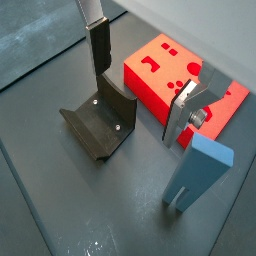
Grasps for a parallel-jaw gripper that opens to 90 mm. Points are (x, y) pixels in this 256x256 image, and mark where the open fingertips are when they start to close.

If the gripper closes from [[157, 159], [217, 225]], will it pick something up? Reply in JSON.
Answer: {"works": false, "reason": "misses"}

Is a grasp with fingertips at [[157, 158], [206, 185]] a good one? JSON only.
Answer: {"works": false, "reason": "finger_hits_object"}

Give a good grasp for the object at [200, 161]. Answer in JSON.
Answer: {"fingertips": [[162, 160], [237, 167]]}

